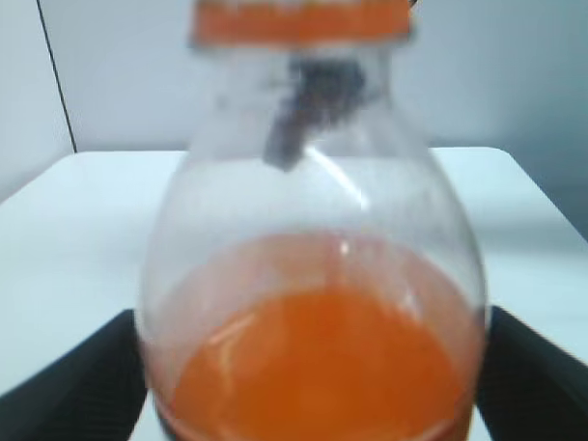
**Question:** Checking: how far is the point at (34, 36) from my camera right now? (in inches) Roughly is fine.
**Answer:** 23 in

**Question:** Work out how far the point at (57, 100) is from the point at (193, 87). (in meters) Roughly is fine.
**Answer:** 0.18 m

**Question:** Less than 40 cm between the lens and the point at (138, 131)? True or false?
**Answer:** false

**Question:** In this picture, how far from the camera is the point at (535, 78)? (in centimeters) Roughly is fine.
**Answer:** 59 cm

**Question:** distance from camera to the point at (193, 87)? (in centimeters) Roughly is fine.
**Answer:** 63 cm

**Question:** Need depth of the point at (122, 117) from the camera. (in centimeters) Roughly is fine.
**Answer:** 65 cm

